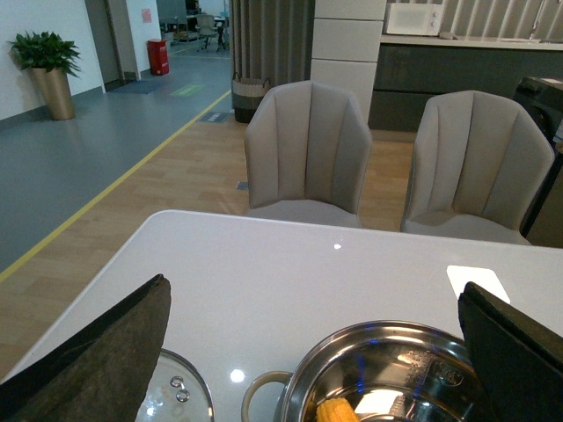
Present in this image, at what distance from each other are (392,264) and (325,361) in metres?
0.39

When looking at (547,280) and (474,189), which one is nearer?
(547,280)

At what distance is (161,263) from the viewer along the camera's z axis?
2.229 feet

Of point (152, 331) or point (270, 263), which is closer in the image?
point (152, 331)

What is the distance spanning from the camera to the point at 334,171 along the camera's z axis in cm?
140.8

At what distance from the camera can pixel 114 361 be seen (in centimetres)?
7.3

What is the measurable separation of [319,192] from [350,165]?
0.669 ft

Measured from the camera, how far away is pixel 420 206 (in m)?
1.34

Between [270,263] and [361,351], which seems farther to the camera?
[270,263]

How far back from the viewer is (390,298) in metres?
0.61

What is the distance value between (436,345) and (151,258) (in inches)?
21.01

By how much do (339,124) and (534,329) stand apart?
1.32 m

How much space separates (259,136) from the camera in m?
1.34

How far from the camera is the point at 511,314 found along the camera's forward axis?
8.3 cm

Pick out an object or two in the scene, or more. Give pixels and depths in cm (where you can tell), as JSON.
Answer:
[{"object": "corn", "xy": [339, 410], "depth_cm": 34.7}, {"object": "glass lid", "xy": [180, 396]}, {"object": "pot", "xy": [387, 347], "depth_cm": 36.6}]

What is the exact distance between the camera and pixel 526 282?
0.65 m

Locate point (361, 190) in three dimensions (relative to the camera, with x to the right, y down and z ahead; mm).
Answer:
(313, -100, 1355)

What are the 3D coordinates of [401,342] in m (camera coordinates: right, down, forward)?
(0.126, 0.132, 0.365)
